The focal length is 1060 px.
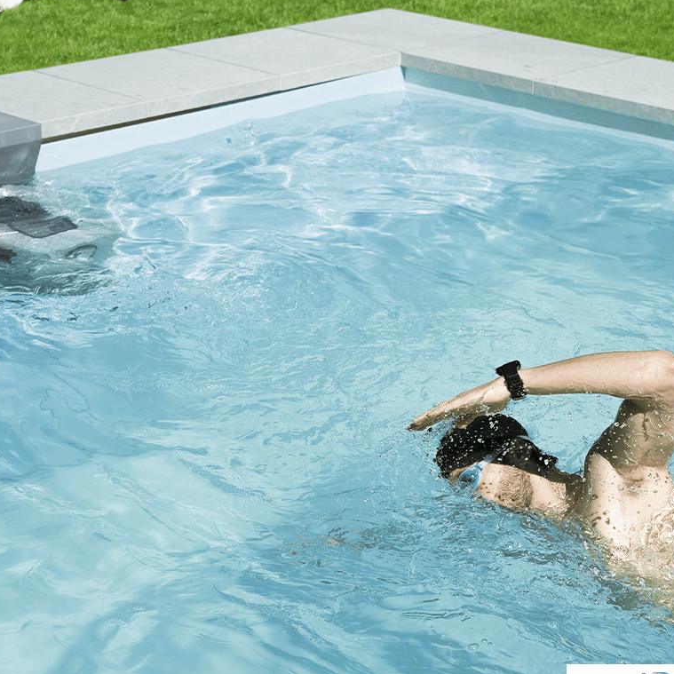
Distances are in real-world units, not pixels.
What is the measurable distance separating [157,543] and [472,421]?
1390 mm

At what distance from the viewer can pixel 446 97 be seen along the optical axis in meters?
9.04

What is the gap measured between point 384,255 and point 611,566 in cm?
327

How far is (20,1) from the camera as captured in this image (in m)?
10.1

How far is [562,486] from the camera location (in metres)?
3.82

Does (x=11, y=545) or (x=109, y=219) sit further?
(x=109, y=219)

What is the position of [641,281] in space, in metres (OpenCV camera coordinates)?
(1.82, -0.33, 6.33)

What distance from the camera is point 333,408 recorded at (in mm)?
5122

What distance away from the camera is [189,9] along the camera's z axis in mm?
10404

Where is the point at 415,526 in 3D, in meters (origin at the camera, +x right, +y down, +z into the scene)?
(0.31, 0.76, 4.22)

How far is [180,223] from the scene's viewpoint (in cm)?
681

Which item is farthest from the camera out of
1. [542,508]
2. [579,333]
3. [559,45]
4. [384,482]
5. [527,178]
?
[559,45]

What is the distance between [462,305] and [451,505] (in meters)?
2.13

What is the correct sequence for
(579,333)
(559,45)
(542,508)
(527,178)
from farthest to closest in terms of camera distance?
(559,45), (527,178), (579,333), (542,508)

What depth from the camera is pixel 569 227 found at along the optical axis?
6.98 metres

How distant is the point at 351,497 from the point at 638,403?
1.53 m

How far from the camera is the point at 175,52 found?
8.87 m

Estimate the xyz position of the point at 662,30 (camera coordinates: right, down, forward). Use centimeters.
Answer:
(309, -291, 1008)

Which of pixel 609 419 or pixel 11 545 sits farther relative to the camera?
pixel 609 419

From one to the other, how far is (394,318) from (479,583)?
2.23 meters

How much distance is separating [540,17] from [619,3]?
1.07m

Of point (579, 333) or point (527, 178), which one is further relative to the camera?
point (527, 178)

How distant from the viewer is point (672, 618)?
3592 mm
